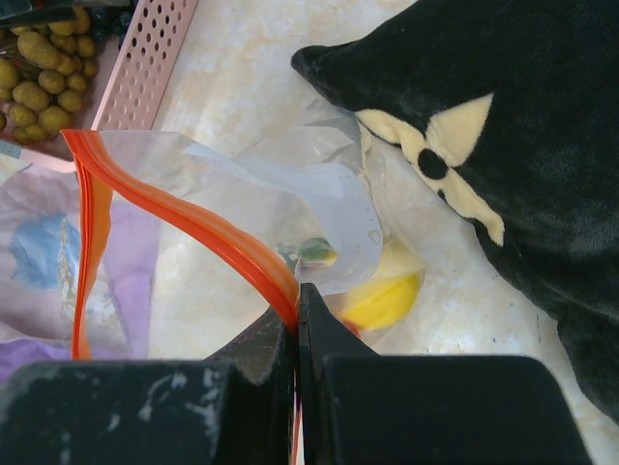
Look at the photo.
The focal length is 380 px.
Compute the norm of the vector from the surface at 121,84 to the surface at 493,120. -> ~31.2 centimeters
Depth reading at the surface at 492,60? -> ~22.1 centimeters
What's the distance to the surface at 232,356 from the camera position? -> ~7.8 centimeters
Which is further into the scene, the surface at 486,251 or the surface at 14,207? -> The surface at 14,207
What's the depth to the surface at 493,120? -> ~23.6 centimeters
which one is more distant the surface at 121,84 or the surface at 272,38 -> The surface at 272,38
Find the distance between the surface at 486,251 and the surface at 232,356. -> ~28.8 centimeters
